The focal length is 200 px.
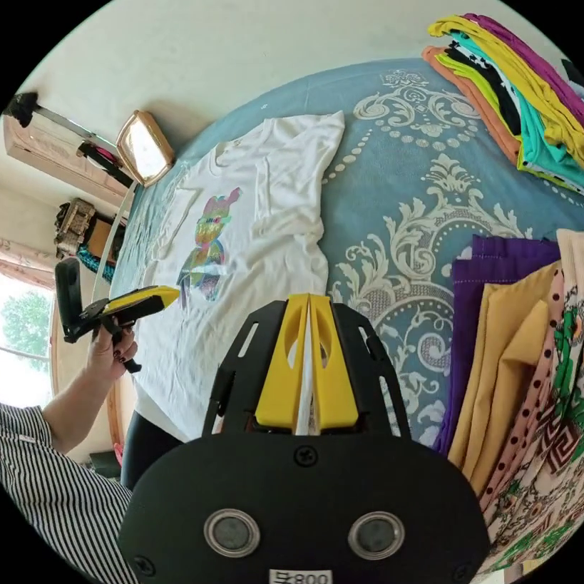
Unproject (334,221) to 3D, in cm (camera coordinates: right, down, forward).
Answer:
(5.4, -9.3, 25.0)

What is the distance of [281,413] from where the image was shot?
0.059 m

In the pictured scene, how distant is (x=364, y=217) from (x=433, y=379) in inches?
7.85

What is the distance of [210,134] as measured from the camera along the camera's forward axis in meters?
0.621

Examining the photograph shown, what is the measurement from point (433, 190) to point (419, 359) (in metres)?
0.198

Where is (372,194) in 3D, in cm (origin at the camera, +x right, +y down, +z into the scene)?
(10.2, -12.8, 22.9)

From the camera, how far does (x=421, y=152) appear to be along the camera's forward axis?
0.204 metres

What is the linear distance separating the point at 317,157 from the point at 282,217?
0.410 ft

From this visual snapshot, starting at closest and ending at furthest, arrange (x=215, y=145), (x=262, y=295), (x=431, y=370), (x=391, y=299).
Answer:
1. (x=431, y=370)
2. (x=391, y=299)
3. (x=262, y=295)
4. (x=215, y=145)

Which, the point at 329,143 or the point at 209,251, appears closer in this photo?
the point at 329,143

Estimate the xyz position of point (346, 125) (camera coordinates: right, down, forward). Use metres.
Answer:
(0.095, -0.310, 0.288)

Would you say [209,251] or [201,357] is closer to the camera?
[201,357]

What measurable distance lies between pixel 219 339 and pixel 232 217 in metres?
0.231

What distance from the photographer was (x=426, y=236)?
0.183 meters

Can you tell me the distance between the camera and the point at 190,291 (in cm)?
38.0

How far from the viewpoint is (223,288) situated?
326 millimetres

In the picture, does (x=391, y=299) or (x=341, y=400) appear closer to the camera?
(x=341, y=400)

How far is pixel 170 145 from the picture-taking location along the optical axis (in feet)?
2.551

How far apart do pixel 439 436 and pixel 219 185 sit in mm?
606

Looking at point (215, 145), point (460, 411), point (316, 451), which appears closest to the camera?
point (316, 451)

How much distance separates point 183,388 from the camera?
0.326m

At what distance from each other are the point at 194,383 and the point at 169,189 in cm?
76.9

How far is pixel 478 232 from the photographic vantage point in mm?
151
